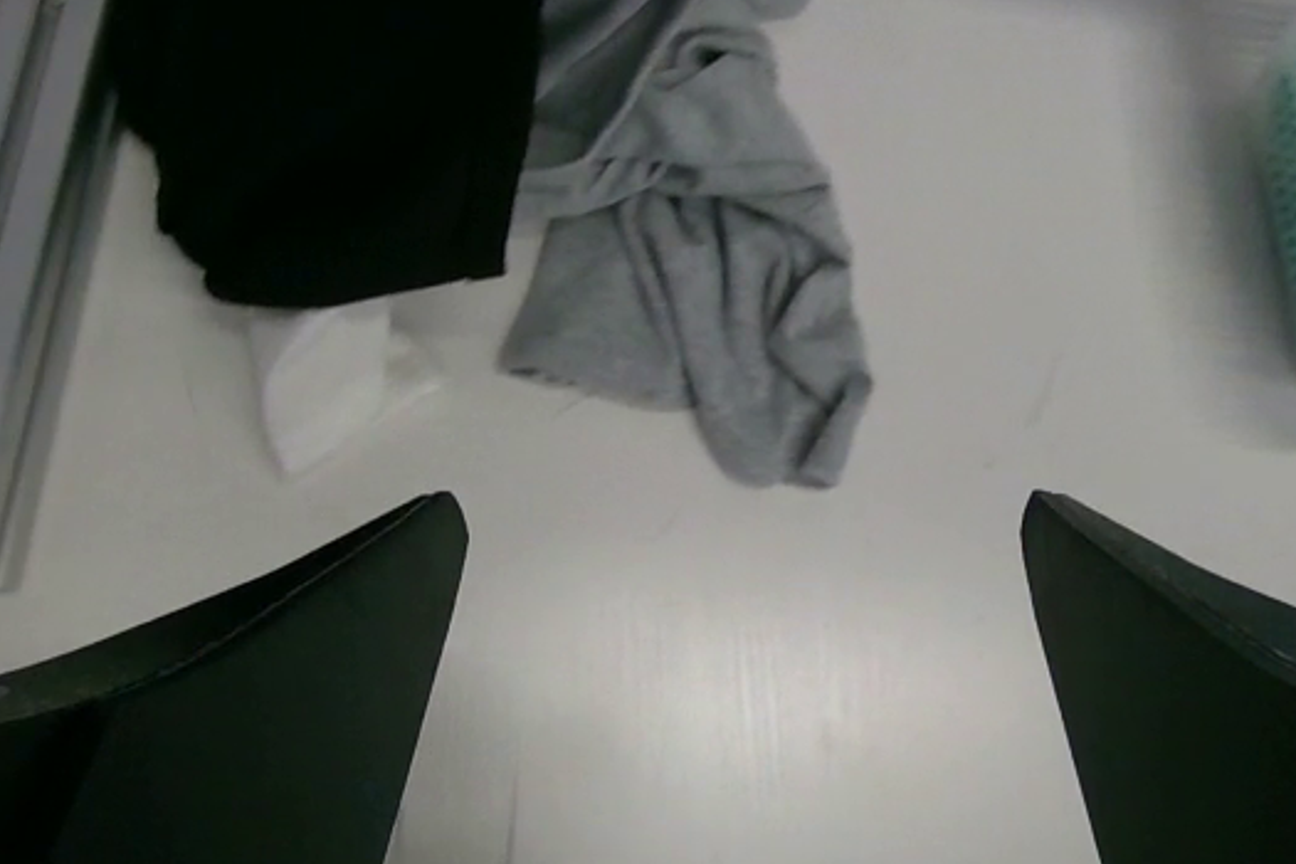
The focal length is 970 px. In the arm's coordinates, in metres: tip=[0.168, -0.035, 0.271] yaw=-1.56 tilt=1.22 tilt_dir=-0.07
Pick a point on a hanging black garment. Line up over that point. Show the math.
Hanging black garment: at (327, 40)
Spot straight below the gripper: (608, 644)
Offset right in the picture ≈ -0.101 m
Offset up in the picture ≈ 0.159 m
Picture right, in the arm's axes = (cos(yaw), sin(yaw)) = (cos(-1.56), sin(-1.56)) = (0.011, -1.000)
Picture up, in the arm's axes = (-sin(yaw), cos(yaw)) = (1.000, 0.011)
Move = offset right × picture right + offset up × picture up = -0.101 × (0.011, -1.000) + 0.159 × (1.000, 0.011) = (0.158, 0.103) m
Goal = tip + move = (0.168, -0.035) + (0.158, 0.103) = (0.326, 0.068) m
Length of the move = √(0.158² + 0.103²) = 0.189 m
Already lined up (within 0.02 m)? 0.189 ≥ 0.02, so no
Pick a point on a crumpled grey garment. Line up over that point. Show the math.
Crumpled grey garment: at (719, 299)
Spot straight below the gripper: (608, 644)
Offset right in the picture ≈ 0.040 m
Offset up in the picture ≈ 0.147 m
Picture right, in the arm's axes = (cos(yaw), sin(yaw)) = (cos(-1.56), sin(-1.56)) = (0.011, -1.000)
Picture up, in the arm's axes = (-sin(yaw), cos(yaw)) = (1.000, 0.011)
Move = offset right × picture right + offset up × picture up = 0.040 × (0.011, -1.000) + 0.147 × (1.000, 0.011) = (0.147, -0.038) m
Goal = tip + move = (0.168, -0.035) + (0.147, -0.038) = (0.315, -0.073) m
Length of the move = √(0.147² + (-0.038)²) = 0.152 m
Already lined up (within 0.02 m)? 0.152 ≥ 0.02, so no
